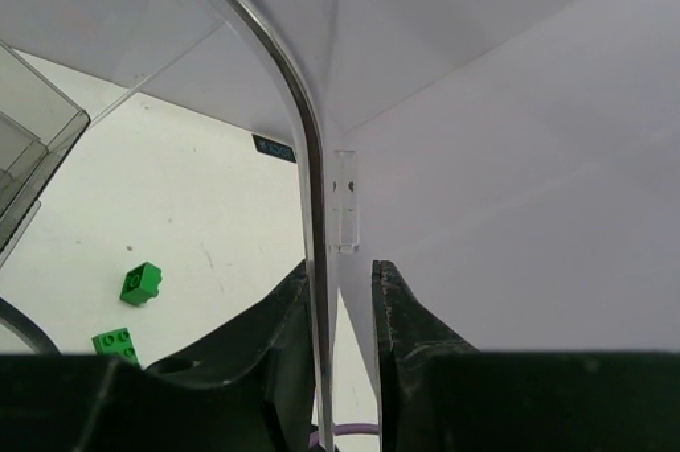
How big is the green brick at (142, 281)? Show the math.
Physical size: about 4.5 cm
Edge pixels: (136, 306), (147, 262)
Size in the image = sqrt((147 - 136)^2 + (306 - 262)^2) = 45 px
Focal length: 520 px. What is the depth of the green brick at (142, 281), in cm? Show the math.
Distance from the camera = focal length * physical size / size in the image = 520 * 4.5 / 45 = 52.0 cm
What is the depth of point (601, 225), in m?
0.735
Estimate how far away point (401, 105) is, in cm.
91.4
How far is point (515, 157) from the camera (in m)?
0.807
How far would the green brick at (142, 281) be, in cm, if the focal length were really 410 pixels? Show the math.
Distance from the camera = focal length * physical size / size in the image = 410 * 4.5 / 45 = 41.0 cm
